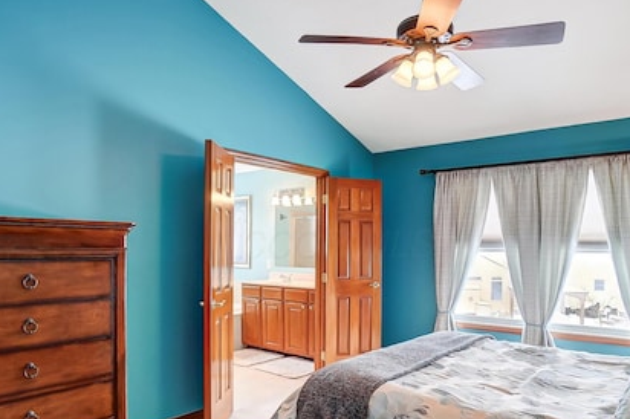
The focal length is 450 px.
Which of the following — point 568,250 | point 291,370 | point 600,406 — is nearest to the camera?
point 600,406

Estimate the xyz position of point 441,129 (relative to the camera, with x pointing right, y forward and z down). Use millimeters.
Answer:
(1344, 4762, -836)

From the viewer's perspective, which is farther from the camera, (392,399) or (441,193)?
(441,193)

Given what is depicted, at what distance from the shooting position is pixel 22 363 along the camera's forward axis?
217 cm

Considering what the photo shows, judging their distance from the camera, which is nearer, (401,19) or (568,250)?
(401,19)

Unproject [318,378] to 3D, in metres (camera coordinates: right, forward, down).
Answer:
(0.02, 2.19, 0.85)

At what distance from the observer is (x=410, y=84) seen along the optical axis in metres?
2.49

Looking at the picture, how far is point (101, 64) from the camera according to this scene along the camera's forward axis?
3156 mm

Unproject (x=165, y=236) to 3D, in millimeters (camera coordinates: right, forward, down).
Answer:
(-1112, 3435, 212)

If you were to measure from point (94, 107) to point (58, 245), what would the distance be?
3.84ft

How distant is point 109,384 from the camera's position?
2.46 meters

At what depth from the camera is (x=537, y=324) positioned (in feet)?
13.5

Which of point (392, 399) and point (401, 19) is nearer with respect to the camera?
point (392, 399)

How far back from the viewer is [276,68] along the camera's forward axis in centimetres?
438

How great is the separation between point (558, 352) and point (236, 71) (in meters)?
3.29

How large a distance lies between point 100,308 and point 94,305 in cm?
4

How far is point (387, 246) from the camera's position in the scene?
5.40m

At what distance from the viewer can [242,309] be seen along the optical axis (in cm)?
602

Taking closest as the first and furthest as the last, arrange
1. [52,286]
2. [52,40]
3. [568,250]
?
[52,286], [52,40], [568,250]

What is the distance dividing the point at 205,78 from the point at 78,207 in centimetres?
144

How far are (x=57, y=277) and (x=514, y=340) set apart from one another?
3.99m

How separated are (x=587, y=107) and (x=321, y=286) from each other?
3.00 metres

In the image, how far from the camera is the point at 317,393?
83.7 inches
